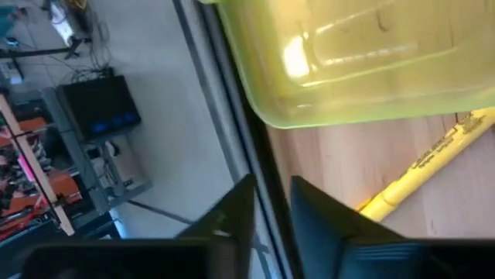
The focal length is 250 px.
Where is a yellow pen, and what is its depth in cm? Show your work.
Position in the image: (433, 167)
Endpoints: (422, 155), (436, 171)
Size in pixels = sqrt((436 - 422)^2 + (171 - 155)^2) = 21 px
Real size: about 1.0 cm
Depth = focal length * real size / size in pixels = 250 * 1.0 / 21 = 11.9 cm
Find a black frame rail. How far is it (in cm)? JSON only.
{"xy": [232, 132], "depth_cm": 20.1}
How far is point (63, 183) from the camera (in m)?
2.115
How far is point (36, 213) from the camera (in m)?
2.256
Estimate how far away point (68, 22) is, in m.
2.206
